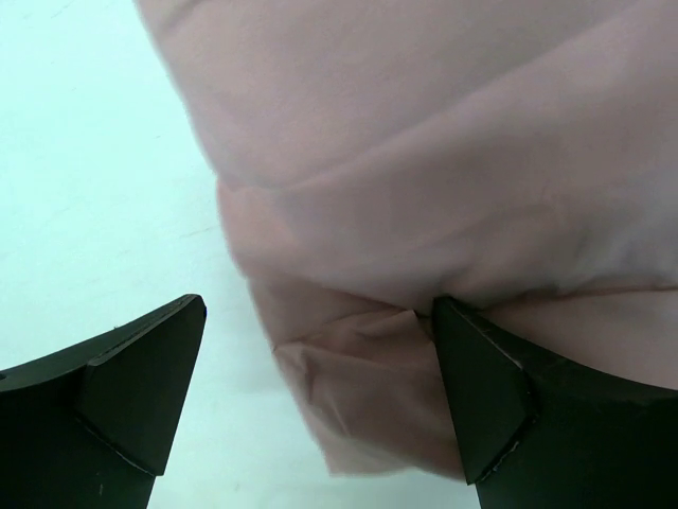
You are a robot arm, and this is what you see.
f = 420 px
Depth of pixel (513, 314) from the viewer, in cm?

I'd say 13.6 cm.

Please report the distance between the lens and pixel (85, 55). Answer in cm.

About 18.1 cm.

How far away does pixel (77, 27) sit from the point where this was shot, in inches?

That's 6.9 in.

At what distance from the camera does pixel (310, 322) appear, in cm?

The camera is 16.4 cm from pixel (310, 322).

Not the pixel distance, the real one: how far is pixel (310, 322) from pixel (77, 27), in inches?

Best guess: 6.3 in.

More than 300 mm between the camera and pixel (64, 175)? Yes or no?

No.

